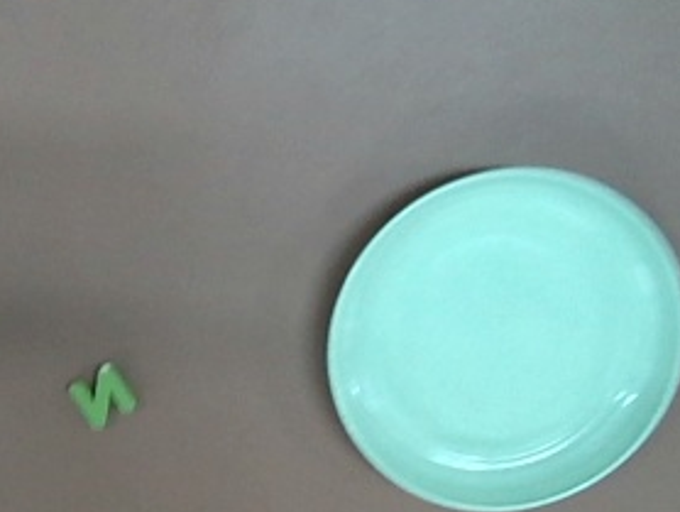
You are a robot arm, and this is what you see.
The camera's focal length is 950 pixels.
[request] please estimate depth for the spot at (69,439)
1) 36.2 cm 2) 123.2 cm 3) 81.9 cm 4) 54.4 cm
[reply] 4
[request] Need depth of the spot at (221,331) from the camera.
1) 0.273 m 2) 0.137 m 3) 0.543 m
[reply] 3
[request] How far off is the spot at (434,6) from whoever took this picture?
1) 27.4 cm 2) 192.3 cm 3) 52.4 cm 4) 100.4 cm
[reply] 3
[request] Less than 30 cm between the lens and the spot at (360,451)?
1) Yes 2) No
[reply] 2
